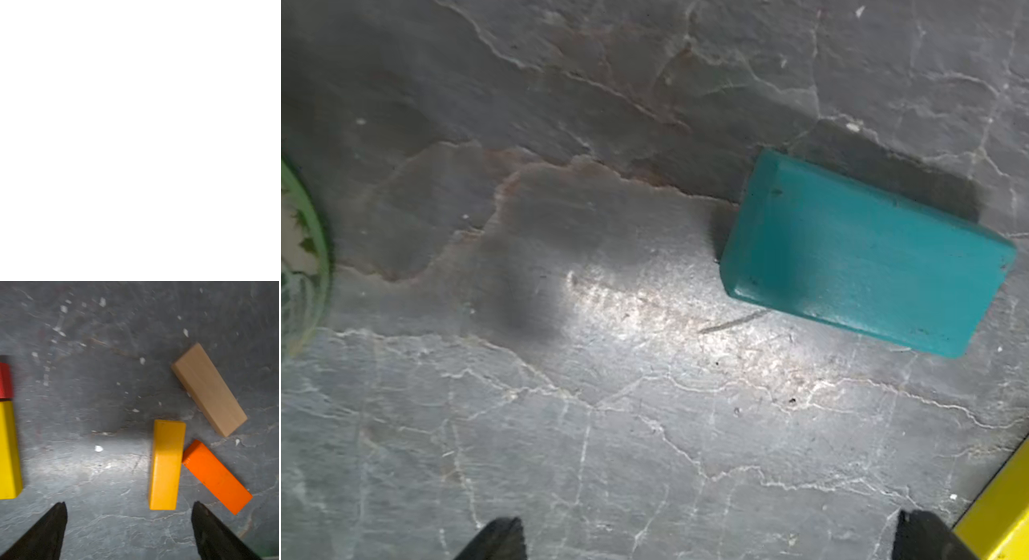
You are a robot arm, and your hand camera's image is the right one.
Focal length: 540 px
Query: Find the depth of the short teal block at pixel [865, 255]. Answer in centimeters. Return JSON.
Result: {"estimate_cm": 11.6}
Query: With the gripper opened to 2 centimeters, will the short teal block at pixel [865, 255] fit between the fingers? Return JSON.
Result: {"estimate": false}
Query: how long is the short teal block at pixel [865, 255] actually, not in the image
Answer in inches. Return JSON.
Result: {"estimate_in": 2.5}
